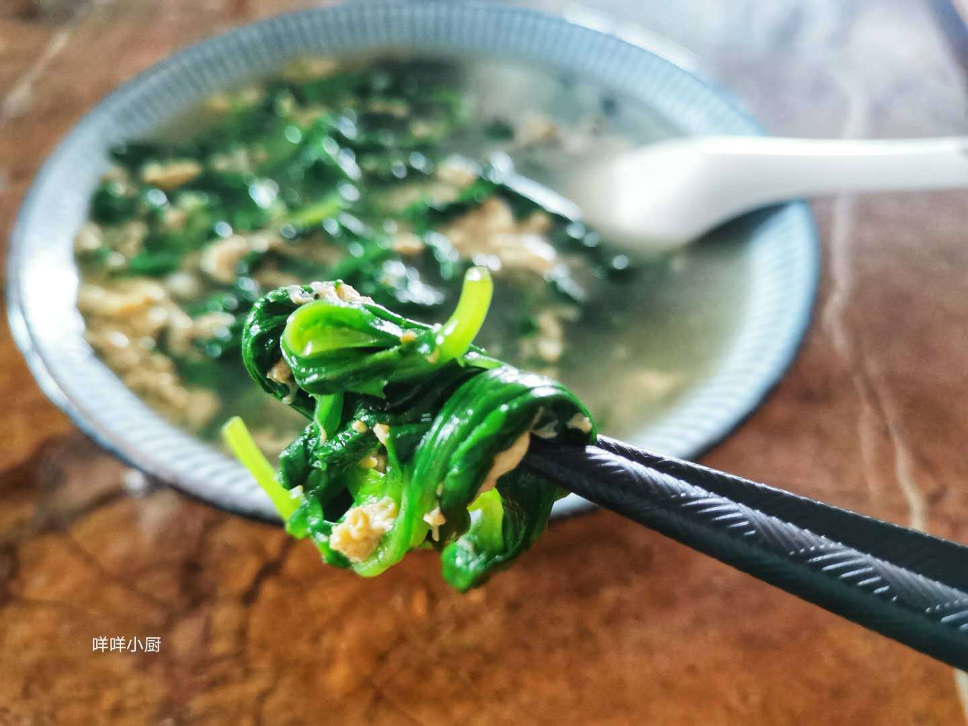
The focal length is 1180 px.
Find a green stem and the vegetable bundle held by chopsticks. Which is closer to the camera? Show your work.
Green stem: pixel (259, 466), depth ≈ 17.9 cm
Vegetable bundle held by chopsticks: pixel (402, 430), depth ≈ 15.3 cm
Comparison: 15.3 < 17.9
Closer to the camera: vegetable bundle held by chopsticks
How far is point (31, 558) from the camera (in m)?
0.209
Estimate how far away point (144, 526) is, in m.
0.214
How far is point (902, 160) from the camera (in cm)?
25.7
